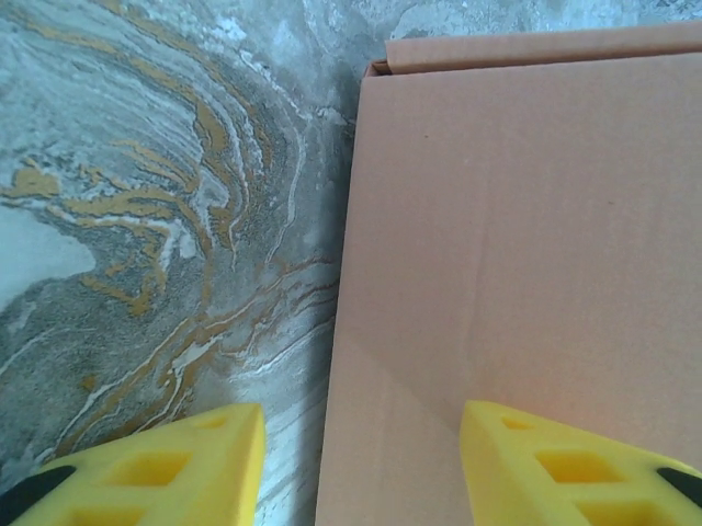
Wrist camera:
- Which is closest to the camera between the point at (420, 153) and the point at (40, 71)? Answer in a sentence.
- The nearer one is the point at (40, 71).
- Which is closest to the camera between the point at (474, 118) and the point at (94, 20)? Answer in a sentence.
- The nearer one is the point at (94, 20).
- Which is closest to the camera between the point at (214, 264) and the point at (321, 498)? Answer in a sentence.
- The nearer one is the point at (214, 264).
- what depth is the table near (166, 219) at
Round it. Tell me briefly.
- 3 inches.
